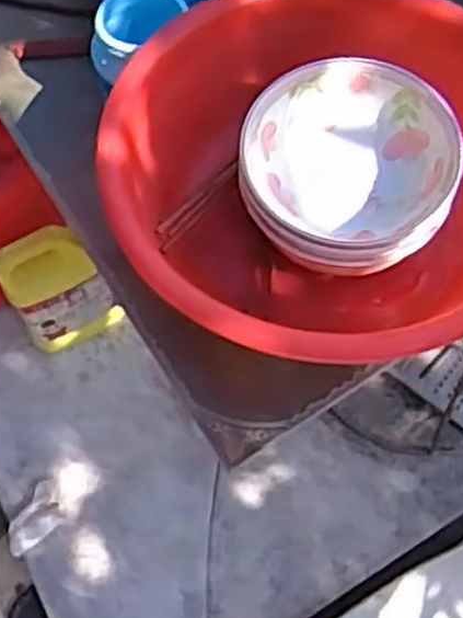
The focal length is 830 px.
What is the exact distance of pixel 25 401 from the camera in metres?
1.14

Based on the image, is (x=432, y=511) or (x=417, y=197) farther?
(x=432, y=511)

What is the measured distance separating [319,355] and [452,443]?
0.55 meters

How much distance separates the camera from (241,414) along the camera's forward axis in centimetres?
67.0

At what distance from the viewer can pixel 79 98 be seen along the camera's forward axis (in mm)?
818

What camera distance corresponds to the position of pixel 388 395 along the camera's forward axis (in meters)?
1.11

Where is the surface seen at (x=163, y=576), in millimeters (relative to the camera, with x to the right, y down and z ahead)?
(-78, 310, 1019)

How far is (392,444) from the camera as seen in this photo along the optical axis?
1.07 metres

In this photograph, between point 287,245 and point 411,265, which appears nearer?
point 287,245

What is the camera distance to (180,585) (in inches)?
39.92

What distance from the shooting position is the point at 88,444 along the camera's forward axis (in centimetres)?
109.2

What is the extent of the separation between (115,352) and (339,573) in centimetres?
40.4

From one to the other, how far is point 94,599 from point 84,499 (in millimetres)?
114

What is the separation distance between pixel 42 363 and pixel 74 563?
0.27m

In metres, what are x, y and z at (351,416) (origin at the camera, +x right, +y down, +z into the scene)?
(0.157, 0.139, 1.098)

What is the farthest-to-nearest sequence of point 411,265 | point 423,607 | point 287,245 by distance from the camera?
1. point 423,607
2. point 411,265
3. point 287,245

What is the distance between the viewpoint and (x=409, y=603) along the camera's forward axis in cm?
99.8

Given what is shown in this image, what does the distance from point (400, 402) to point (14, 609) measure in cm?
52.6

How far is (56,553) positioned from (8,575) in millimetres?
59

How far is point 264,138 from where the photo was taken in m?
0.68

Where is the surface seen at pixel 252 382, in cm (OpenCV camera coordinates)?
(1.7, 5.9, 68.5)

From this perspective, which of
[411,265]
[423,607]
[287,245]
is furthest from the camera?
[423,607]
